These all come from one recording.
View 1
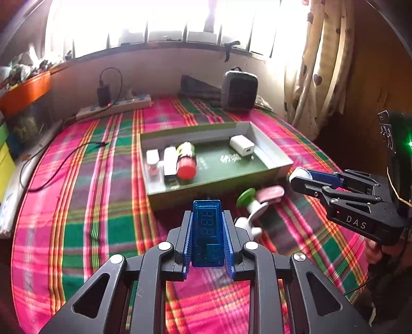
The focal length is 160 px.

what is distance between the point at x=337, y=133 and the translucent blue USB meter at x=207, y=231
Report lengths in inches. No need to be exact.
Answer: Measured in 3D, the distance from the point at x=337, y=133 to the translucent blue USB meter at x=207, y=231 is 44 inches.
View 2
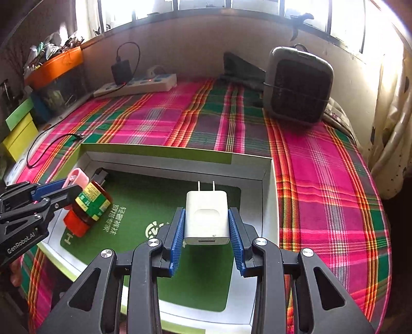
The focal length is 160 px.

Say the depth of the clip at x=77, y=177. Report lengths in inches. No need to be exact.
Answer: The depth at the clip at x=77, y=177 is 5 inches.
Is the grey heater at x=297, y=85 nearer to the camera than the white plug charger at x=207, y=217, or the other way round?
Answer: The nearer to the camera, of the white plug charger at x=207, y=217 and the grey heater at x=297, y=85, is the white plug charger.
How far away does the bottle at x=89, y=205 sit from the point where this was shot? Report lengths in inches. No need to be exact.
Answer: As far as I can tell, the bottle at x=89, y=205 is 5 inches from the camera.
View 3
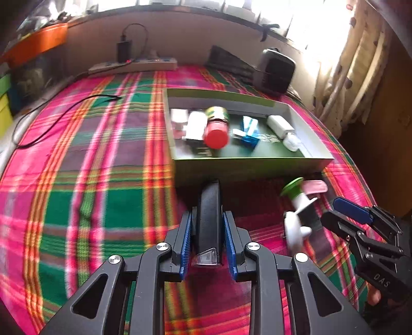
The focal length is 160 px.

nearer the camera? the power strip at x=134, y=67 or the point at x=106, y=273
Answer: Of the power strip at x=134, y=67 and the point at x=106, y=273, the one in front from the camera's view is the point at x=106, y=273.
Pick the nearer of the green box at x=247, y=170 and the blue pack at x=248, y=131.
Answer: Between the green box at x=247, y=170 and the blue pack at x=248, y=131, the one more in the foreground is the green box.
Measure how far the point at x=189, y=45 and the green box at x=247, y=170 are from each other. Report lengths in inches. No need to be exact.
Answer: The distance separating the point at x=189, y=45 and the green box at x=247, y=170 is roughly 19 inches.
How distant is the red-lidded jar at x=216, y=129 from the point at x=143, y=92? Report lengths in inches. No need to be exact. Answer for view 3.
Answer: As the crow flies, the point at x=143, y=92 to the red-lidded jar at x=216, y=129 is 7 inches.
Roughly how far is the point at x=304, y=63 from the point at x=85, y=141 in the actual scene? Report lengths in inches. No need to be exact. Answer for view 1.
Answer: The estimated distance from the point at x=85, y=141 to the point at x=304, y=63 is 31 inches.
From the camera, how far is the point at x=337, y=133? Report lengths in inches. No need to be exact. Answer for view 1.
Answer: The picture puts the point at x=337, y=133 at a depth of 29 inches.
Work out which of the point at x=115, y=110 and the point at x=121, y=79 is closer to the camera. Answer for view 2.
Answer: Between the point at x=115, y=110 and the point at x=121, y=79, the one more in the foreground is the point at x=115, y=110.
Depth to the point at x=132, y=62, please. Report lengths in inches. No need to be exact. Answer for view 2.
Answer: Seen from the camera, the point at x=132, y=62 lies at a depth of 14 inches.
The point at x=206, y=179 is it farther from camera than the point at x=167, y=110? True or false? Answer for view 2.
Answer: False
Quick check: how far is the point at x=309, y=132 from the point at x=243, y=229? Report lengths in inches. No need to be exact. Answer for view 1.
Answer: The estimated distance from the point at x=243, y=229 to the point at x=309, y=132 is 28 inches.
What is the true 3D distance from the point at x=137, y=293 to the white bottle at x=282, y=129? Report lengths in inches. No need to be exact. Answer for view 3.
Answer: Measured point to point, the point at x=137, y=293 and the white bottle at x=282, y=129 are 10 inches apart.
